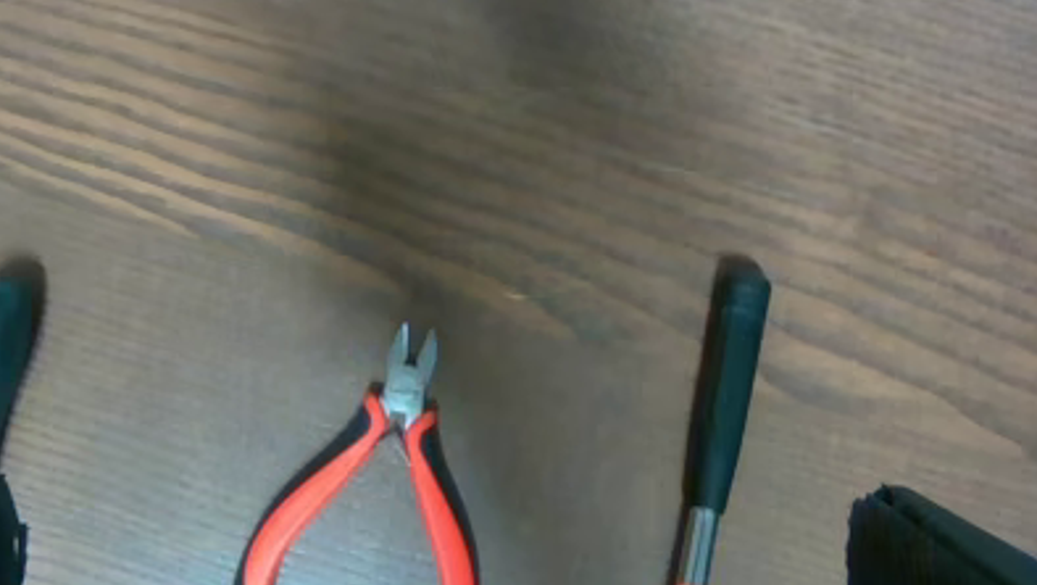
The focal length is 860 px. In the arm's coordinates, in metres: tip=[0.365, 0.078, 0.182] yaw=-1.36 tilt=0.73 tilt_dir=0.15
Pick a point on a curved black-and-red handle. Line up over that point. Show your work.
Curved black-and-red handle: pixel (317, 483)
Going straight down, the gripper lands at: (398, 486)
Error right in the image ≈ -0.025 m
Error up in the image ≈ 0.000 m
Image right, in the arm's axes = (cos(yaw), sin(yaw)) = (cos(-1.36), sin(-1.36)) = (0.209, -0.978)
Image up, in the arm's axes = (-sin(yaw), cos(yaw)) = (0.978, 0.209)
Move = error right × image right + error up × image up = -0.025 × (0.209, -0.978) + 0.000 × (0.978, 0.209) = (-0.005, 0.024) m
Target = tip + move = (0.365, 0.078) + (-0.005, 0.024) = (0.360, 0.102) m
Length of the move = √((-0.005)² + 0.024²) = 0.025 m
Already lined up (within 0.02 m)? 0.025 ≥ 0.02, so no
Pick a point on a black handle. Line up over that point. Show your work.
Black handle: pixel (1, 306)
Going straight down, the gripper lands at: (398, 486)
Error right in the image ≈ -0.127 m
Error up in the image ≈ 0.053 m
Image right, in the arm's axes = (cos(yaw), sin(yaw)) = (cos(-1.36), sin(-1.36)) = (0.209, -0.978)
Image up, in the arm's axes = (-sin(yaw), cos(yaw)) = (0.978, 0.209)
Move = error right × image right + error up × image up = -0.127 × (0.209, -0.978) + 0.053 × (0.978, 0.209) = (0.025, 0.135) m
Target = tip + move = (0.365, 0.078) + (0.025, 0.135) = (0.390, 0.213) m
Length of the move = √(0.025² + 0.135²) = 0.137 m
Already lined up (within 0.02 m)? 0.137 ≥ 0.02, so no
